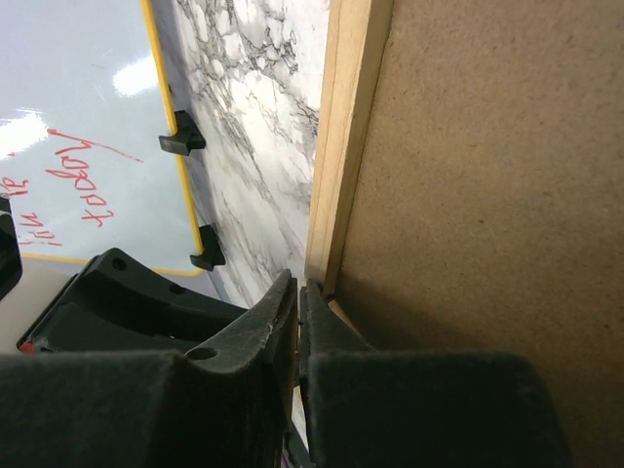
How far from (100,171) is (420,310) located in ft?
1.270

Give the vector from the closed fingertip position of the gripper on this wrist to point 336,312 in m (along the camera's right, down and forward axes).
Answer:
(0.015, 0.012, 0.009)

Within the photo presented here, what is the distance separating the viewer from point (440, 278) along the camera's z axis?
0.307 ft

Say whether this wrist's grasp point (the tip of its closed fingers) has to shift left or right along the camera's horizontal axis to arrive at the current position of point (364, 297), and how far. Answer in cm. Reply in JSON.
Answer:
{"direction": "right", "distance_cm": 2.3}

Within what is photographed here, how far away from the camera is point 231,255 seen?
411 mm

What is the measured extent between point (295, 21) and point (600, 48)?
0.105 metres

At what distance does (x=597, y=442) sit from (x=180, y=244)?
43.1cm

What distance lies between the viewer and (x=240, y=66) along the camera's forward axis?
7.77 inches

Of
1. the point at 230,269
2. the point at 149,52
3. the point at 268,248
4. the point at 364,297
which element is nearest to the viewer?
the point at 364,297

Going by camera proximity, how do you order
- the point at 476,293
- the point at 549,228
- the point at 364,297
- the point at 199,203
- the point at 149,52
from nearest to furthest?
the point at 549,228
the point at 476,293
the point at 364,297
the point at 149,52
the point at 199,203

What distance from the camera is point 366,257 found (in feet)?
0.410

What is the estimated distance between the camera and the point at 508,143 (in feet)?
0.213

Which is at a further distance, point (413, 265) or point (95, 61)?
point (95, 61)

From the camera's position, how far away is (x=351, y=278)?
5.47 inches

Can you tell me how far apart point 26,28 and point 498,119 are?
388 mm

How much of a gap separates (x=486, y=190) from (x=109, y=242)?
0.473 meters

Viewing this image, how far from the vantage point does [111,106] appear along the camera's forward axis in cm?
34.2

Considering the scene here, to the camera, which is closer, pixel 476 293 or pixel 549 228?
pixel 549 228

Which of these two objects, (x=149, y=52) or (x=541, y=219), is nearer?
(x=541, y=219)

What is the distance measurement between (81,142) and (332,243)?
34.7 cm

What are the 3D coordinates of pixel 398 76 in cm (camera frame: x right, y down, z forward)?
(1.9, -3.6, 8.6)

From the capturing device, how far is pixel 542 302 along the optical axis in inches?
2.71

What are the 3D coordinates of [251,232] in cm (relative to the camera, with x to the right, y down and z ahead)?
(-4.9, -0.3, 29.4)

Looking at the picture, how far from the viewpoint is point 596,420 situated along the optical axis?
0.219 ft

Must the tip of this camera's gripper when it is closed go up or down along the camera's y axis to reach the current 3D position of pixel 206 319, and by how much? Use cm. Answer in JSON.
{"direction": "down", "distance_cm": 2.4}

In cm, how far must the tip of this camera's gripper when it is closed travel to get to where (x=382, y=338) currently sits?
3.8

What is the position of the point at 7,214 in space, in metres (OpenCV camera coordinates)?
(-0.139, -0.010, 0.170)
